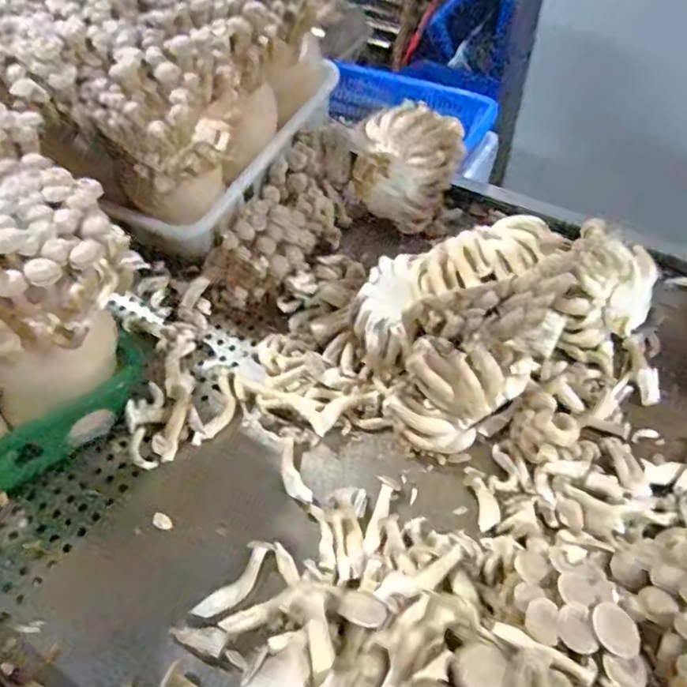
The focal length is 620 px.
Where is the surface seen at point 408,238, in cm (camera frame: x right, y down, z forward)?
(10.0, -16.1, 94.6)

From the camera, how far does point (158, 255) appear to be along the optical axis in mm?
889

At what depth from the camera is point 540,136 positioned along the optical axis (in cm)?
165.9

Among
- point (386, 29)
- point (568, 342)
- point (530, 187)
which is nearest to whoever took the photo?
point (568, 342)

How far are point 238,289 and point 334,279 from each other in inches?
5.21

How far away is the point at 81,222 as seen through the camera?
57.1cm

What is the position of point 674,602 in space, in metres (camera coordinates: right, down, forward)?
(0.270, 0.211, 0.504)

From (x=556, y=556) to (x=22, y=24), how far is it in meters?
0.86

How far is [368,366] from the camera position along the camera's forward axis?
0.77 m

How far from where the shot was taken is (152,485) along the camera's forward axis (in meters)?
0.69

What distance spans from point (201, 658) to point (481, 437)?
0.37 meters

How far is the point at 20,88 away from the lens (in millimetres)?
741

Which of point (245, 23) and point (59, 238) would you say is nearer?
point (59, 238)

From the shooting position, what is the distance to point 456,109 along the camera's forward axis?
1477 mm

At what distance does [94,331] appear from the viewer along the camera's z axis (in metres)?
0.69

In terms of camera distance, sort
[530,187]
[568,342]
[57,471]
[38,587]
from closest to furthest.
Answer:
[38,587]
[57,471]
[568,342]
[530,187]

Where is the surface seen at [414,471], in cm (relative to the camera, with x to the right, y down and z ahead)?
(7.8, 14.1, 68.5)

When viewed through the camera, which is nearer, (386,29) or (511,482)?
(511,482)

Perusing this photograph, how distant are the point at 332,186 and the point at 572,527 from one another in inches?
24.53

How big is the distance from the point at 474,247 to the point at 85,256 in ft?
1.28

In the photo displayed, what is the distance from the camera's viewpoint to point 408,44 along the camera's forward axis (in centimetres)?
257.9

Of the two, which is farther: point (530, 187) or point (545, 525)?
point (530, 187)

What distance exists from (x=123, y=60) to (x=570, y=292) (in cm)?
59.1
